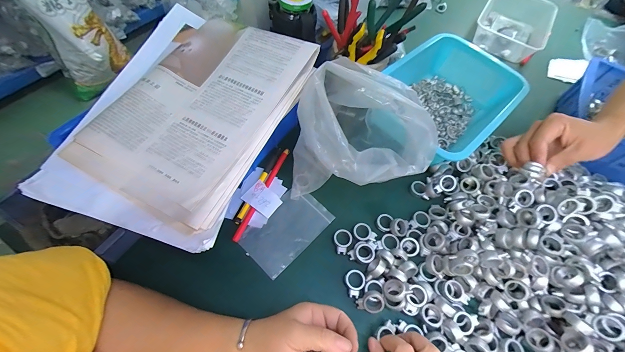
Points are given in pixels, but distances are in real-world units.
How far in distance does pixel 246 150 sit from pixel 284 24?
0.712 feet

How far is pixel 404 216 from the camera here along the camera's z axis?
1.398 ft

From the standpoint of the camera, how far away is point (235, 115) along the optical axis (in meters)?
0.34

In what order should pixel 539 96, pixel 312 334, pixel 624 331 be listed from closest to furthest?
pixel 312 334 → pixel 624 331 → pixel 539 96

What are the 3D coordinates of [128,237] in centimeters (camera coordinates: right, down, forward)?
(-23.1, 7.7, 34.1)

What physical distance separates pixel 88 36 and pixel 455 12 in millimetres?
2135

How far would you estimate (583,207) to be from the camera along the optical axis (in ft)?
1.15

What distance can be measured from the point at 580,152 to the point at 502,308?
0.21 m

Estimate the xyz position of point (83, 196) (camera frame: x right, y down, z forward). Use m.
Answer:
(-0.256, 0.023, 0.303)

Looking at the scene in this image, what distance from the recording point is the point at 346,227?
0.41 metres

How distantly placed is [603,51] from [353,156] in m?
0.79

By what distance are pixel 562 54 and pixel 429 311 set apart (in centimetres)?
68.9

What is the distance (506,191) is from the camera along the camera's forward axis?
0.40 meters

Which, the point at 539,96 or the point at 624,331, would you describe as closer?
the point at 624,331

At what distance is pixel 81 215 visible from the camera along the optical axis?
0.31 metres

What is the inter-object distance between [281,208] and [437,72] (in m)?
0.43

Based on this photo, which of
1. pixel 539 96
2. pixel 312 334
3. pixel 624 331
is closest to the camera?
pixel 312 334

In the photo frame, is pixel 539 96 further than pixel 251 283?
Yes

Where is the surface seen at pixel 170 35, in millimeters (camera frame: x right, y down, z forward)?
(-231, -228, 441)

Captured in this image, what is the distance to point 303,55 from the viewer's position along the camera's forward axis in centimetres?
35.4

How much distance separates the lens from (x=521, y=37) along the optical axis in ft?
2.18

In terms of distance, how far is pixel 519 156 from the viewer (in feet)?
1.11

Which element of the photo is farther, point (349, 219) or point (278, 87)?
point (349, 219)
